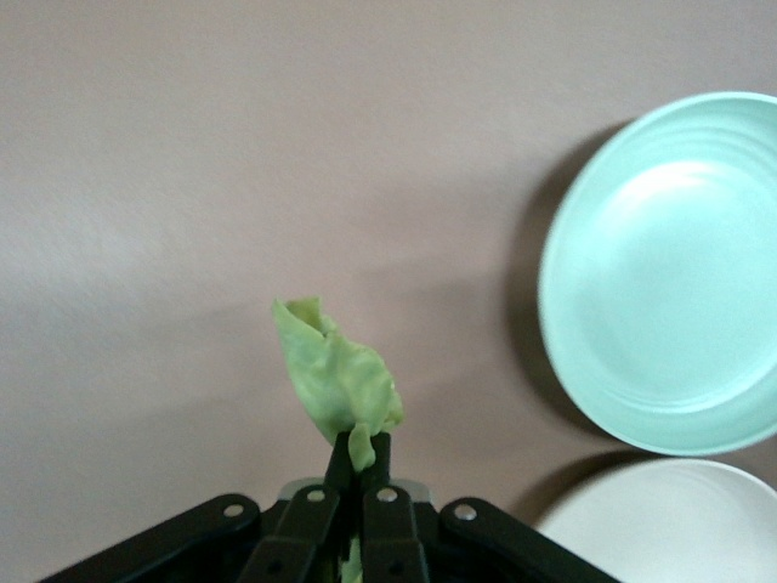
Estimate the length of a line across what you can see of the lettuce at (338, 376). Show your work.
Real size ≈ 5.1 cm
Endpoints: (288, 301), (377, 434)
Apparent size = √((377 - 288)² + (434 - 301)²) = 160 px
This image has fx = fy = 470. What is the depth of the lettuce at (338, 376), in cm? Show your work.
Distance from the camera = focal length · real size / apparent size = 470 · 5.1 / 160 = 15.0 cm
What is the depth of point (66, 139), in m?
0.23
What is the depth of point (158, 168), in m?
0.24
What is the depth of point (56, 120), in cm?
23.1
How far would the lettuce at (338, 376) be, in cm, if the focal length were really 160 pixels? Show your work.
Distance from the camera = focal length · real size / apparent size = 160 · 5.1 / 160 = 5.1 cm
